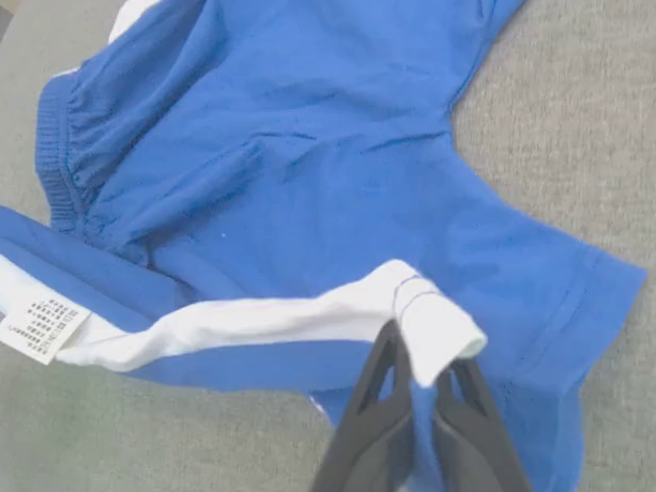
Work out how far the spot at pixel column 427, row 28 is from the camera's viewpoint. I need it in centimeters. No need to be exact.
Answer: About 21 centimeters
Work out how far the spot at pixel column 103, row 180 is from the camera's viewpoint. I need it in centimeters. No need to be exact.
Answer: About 31 centimeters
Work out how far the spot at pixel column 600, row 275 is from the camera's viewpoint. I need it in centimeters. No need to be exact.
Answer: About 14 centimeters
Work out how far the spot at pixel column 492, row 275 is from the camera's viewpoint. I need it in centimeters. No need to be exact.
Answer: About 15 centimeters
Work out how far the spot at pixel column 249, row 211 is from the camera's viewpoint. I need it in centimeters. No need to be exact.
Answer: About 23 centimeters
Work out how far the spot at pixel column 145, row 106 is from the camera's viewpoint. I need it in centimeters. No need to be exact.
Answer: About 29 centimeters
